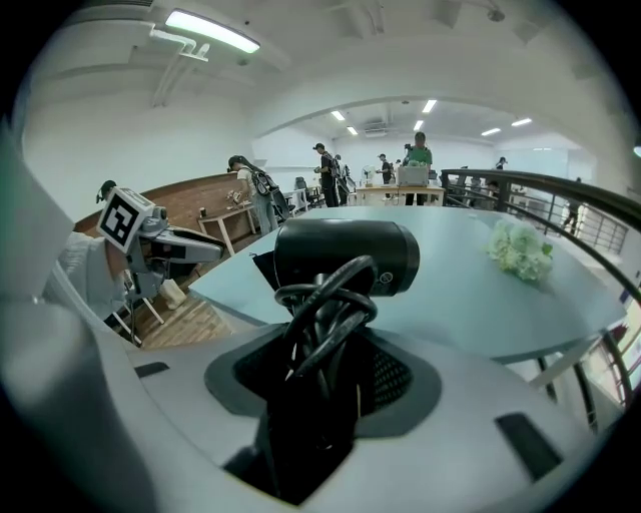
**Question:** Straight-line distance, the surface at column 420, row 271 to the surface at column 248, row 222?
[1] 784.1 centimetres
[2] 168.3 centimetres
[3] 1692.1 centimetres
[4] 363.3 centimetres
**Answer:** 4

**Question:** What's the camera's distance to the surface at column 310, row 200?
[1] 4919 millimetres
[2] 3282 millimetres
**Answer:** 1

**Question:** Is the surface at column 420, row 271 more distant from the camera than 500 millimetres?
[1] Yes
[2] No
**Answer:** 2

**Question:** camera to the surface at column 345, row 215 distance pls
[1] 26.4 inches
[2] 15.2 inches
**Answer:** 1

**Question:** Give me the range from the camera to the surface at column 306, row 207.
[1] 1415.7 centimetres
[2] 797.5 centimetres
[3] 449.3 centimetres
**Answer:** 3

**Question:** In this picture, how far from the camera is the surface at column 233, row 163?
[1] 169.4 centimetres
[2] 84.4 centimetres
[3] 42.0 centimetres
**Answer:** 1

